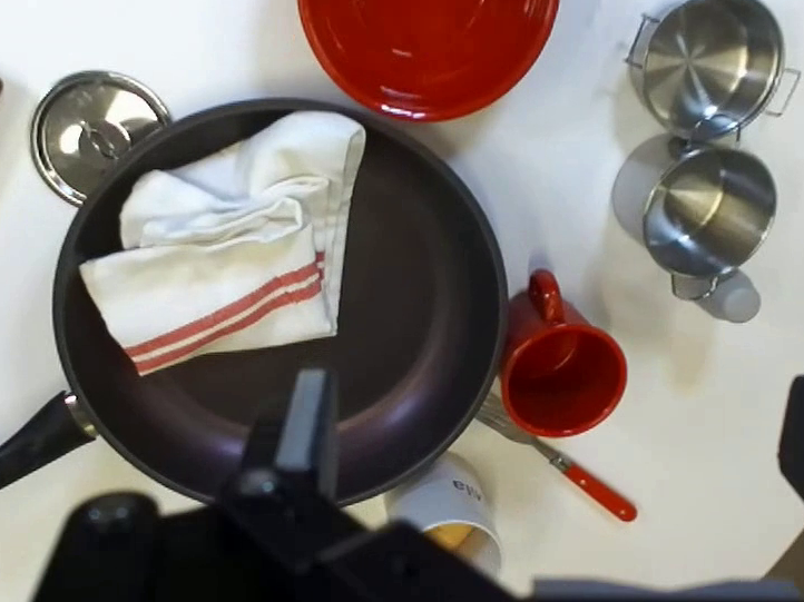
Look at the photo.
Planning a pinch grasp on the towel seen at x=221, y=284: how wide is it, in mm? 182 millimeters.
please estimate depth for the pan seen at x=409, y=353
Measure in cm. 62.7 centimeters.
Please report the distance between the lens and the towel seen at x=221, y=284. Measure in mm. 557 millimeters.
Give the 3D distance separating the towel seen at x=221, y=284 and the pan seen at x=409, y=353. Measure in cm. 15.5 centimeters.
